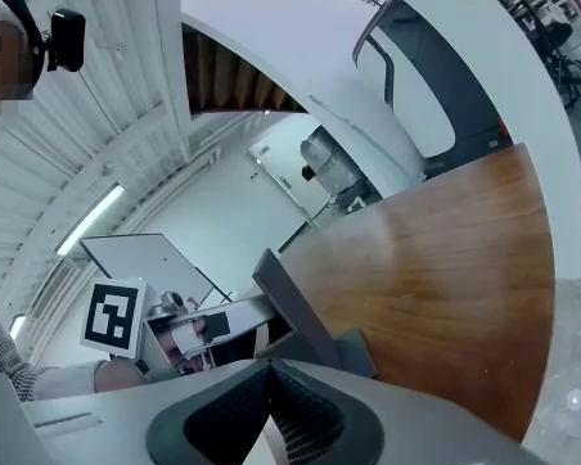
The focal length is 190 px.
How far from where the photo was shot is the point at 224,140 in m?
3.77

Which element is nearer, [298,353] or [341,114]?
[298,353]

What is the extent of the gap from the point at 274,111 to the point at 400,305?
10.772ft

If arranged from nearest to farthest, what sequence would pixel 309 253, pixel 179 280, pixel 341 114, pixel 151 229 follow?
1. pixel 309 253
2. pixel 341 114
3. pixel 179 280
4. pixel 151 229

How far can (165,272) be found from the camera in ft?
4.74

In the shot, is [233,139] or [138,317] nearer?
[138,317]

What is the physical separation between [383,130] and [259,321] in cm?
147.3

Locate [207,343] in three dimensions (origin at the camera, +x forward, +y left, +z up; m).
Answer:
(0.141, 0.071, -0.095)

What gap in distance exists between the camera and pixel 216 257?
333.3 cm

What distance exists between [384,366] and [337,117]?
1292 mm

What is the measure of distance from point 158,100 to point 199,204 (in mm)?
1921

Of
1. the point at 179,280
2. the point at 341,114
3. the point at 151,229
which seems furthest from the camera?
the point at 151,229

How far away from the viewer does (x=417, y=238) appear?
31.1 cm

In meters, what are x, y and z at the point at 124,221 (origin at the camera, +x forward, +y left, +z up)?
(2.755, 2.922, 0.280)

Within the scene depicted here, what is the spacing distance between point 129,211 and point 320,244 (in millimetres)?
3690

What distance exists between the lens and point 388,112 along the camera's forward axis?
1.30 metres

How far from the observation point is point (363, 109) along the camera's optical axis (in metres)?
1.21

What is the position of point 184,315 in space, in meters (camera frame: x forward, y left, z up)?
(0.143, 0.092, -0.071)

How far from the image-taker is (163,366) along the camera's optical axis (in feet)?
0.35

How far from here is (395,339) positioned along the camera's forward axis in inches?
7.33

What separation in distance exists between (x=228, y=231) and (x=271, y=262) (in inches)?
137.52

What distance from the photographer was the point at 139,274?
1.12m

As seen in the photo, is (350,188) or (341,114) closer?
(341,114)
